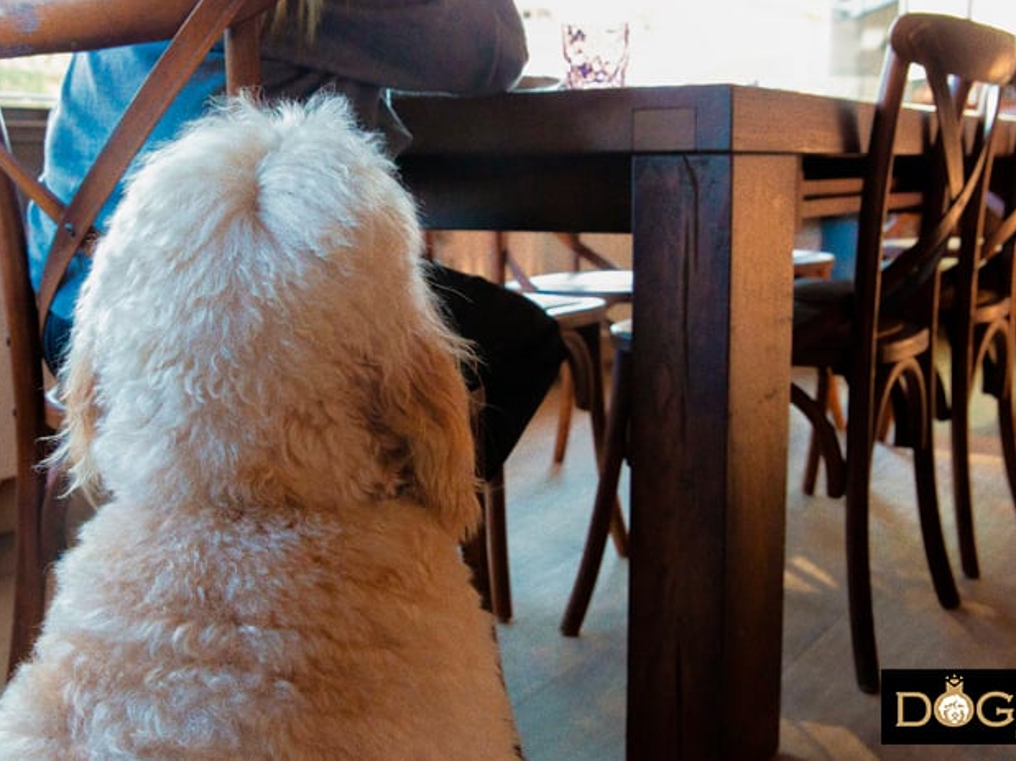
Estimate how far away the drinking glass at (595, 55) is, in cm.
180.8
